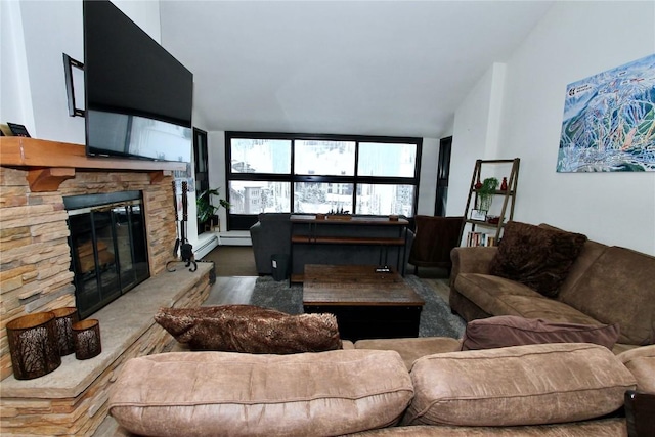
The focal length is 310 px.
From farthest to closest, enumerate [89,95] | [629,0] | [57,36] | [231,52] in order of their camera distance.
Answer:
[231,52] → [629,0] → [57,36] → [89,95]

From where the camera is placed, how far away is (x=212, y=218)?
560cm

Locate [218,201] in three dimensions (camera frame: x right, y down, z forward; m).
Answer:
(-2.03, -0.32, 5.74)

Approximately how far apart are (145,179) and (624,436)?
10.2 feet

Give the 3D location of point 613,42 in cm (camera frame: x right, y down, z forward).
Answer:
(227, -140, 245)

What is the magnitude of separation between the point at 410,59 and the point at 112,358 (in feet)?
13.1

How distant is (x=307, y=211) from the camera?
5.93 m

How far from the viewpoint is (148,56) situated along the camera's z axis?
1936 mm

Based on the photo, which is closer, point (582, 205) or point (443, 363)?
point (443, 363)

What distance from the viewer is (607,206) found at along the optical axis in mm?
2438

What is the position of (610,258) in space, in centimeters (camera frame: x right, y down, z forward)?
(196, 28, 213)

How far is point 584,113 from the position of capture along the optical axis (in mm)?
2650

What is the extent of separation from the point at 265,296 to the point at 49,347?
202 centimetres

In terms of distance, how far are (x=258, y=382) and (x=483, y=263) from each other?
267cm

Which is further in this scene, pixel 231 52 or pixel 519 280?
pixel 231 52

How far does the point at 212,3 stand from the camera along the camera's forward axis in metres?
2.93

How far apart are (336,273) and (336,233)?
1.02 m

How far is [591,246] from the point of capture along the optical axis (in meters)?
2.35

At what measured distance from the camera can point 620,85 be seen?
2.36m

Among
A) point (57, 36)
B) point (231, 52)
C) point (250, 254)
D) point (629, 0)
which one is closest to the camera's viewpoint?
point (57, 36)

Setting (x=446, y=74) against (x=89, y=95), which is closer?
(x=89, y=95)

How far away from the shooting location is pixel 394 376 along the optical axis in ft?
2.68

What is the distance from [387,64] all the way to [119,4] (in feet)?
9.09
